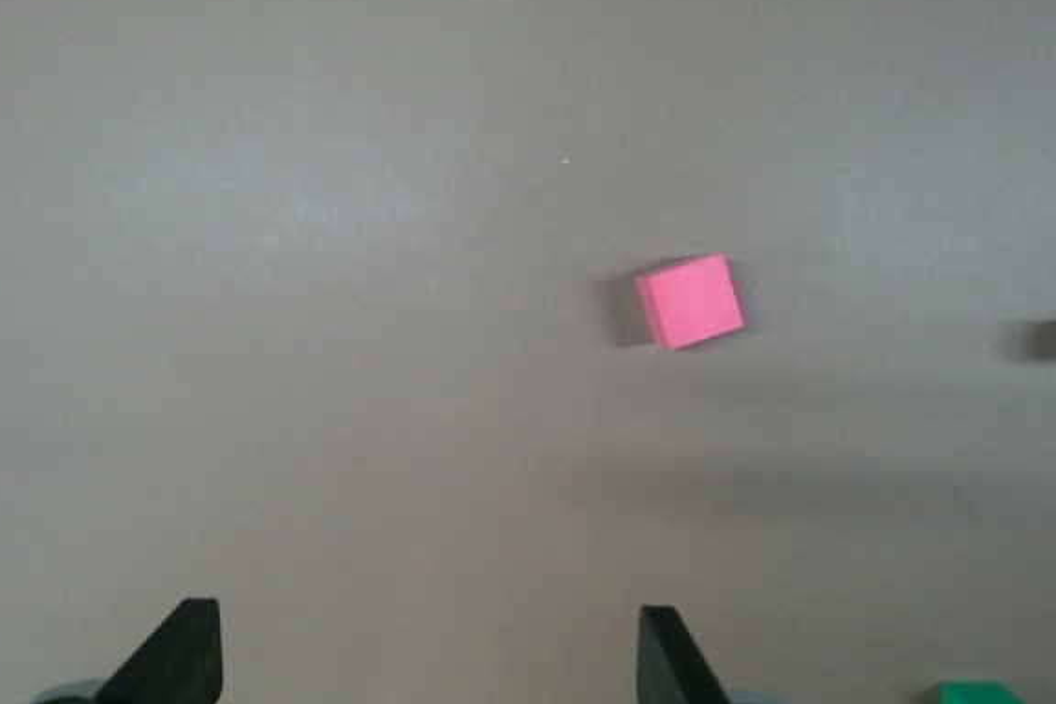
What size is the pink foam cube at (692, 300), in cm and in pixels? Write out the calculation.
True size: about 6.6 cm
Endpoints: (648, 314), (732, 288)
Size in pixels = sqrt((732 - 648)^2 + (314 - 288)^2) = 88 px
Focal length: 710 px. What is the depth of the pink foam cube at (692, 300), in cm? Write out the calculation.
Distance from the camera = focal length * true size / size in pixels = 710 * 6.6 / 88 = 53.2 cm
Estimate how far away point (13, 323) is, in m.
0.65
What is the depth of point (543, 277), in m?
0.61
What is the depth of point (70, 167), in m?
0.62
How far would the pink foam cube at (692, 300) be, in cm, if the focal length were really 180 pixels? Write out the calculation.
Distance from the camera = focal length * true size / size in pixels = 180 * 6.6 / 88 = 13.5 cm
